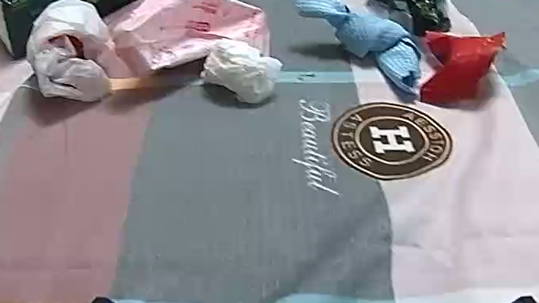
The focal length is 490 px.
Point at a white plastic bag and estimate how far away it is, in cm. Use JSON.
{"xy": [65, 52], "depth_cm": 32.8}
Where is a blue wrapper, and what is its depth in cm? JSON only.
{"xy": [370, 36], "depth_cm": 38.3}
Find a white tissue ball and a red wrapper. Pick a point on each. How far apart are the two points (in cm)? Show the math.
White tissue ball: pixel (241, 72), depth ≈ 33.9 cm
Red wrapper: pixel (461, 64), depth ≈ 34.7 cm
Difference across the image ≈ 16.2 cm
Depth difference = 34.7 − 33.9 = 0.8 cm
Straight-line distance = √(difference across the image² + depth difference²) = √(16.2² + 0.8²) = 16.2 cm
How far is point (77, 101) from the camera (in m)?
0.35
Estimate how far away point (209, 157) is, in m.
0.31
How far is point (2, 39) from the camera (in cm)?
40.4
